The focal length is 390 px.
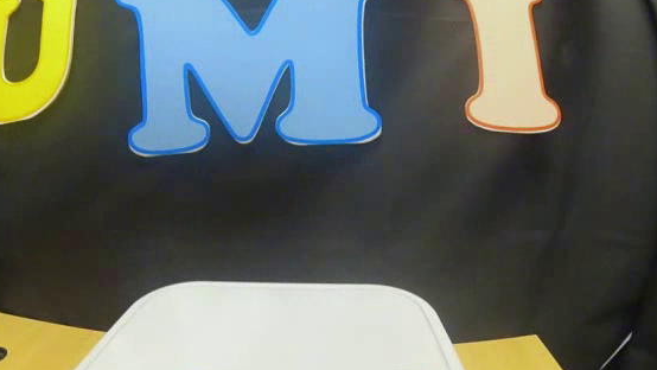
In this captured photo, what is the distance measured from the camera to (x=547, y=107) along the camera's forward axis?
510mm

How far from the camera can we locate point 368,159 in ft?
1.648

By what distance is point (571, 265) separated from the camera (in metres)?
0.569

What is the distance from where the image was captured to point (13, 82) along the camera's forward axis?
1.407 ft

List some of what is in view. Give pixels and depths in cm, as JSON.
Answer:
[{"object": "black cloth wall", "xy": [260, 209], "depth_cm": 50.2}]

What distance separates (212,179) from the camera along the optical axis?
487mm

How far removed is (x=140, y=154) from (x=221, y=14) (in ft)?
0.776

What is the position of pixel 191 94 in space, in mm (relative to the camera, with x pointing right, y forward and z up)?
(-171, 456, 136)

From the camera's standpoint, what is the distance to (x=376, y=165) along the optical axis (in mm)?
506

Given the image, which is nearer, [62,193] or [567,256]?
[62,193]

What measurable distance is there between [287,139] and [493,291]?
42.8cm

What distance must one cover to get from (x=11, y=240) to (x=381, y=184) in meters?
0.617

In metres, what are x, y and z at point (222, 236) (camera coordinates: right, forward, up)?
(-0.145, 0.506, -0.079)

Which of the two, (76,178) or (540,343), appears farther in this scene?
(540,343)

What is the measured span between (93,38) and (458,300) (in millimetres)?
717

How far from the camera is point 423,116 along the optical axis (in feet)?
1.636

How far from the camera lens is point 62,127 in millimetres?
452
